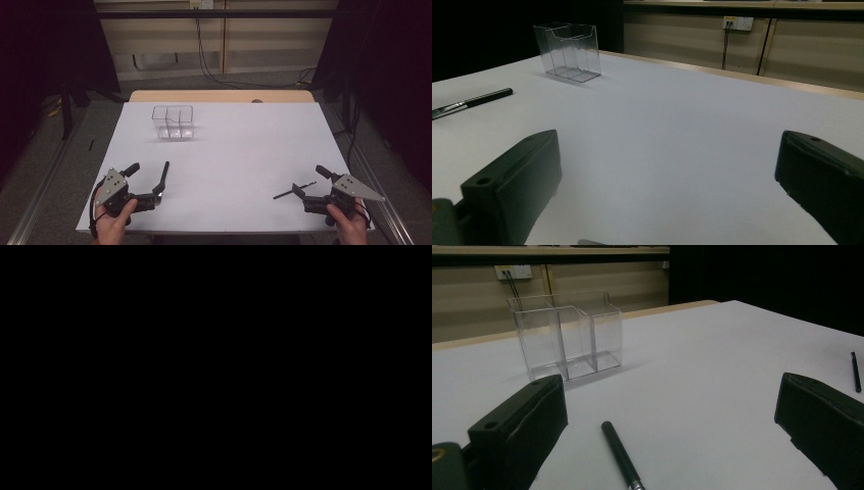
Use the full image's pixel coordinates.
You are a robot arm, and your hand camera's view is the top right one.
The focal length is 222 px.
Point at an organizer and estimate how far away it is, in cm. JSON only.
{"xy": [569, 52], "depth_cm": 42.5}
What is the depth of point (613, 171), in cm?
23.3
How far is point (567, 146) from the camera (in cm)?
27.2
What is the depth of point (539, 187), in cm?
7.4
